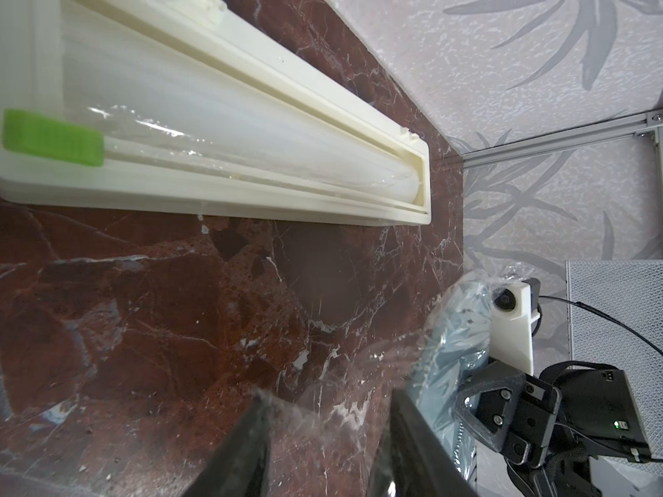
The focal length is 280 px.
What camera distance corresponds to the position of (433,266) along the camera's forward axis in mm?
553

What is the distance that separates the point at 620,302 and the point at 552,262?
14.0 centimetres

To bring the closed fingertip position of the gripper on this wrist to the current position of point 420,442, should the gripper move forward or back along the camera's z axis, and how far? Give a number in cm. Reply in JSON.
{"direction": "back", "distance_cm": 2.5}

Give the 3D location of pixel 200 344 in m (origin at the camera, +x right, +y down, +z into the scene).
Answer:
(-0.094, 0.065, 0.200)

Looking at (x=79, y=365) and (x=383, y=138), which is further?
(x=383, y=138)

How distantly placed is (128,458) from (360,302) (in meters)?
0.251

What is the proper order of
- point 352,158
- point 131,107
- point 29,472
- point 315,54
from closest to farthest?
point 131,107
point 29,472
point 352,158
point 315,54

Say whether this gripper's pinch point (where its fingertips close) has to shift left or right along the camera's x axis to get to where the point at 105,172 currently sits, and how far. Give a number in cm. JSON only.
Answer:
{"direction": "left", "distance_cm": 8.0}

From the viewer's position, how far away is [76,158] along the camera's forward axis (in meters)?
0.088

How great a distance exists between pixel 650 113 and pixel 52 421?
3.128 feet

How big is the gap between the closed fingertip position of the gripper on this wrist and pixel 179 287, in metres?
0.143

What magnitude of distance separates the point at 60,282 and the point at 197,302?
0.241 feet

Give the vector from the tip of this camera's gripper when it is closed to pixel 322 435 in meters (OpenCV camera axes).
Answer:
(-0.010, 0.133, 0.197)

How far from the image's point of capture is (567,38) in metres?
0.411

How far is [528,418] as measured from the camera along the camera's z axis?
0.238m

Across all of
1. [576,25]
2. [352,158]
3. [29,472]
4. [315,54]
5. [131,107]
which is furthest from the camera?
[576,25]

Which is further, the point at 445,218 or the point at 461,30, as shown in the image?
the point at 445,218

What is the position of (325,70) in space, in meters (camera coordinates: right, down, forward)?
(-0.007, -0.189, 0.314)

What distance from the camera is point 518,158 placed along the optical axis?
28.68 inches

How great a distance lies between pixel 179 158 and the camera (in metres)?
0.119

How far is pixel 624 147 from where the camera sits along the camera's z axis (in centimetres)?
60.4

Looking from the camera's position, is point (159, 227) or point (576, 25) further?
point (576, 25)

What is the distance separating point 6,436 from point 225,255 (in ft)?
0.443

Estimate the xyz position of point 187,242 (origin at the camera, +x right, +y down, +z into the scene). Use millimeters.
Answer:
(-101, -4, 195)

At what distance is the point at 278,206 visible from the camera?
0.160 m

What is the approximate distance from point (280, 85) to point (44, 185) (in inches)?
4.88

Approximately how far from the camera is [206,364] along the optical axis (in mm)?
203
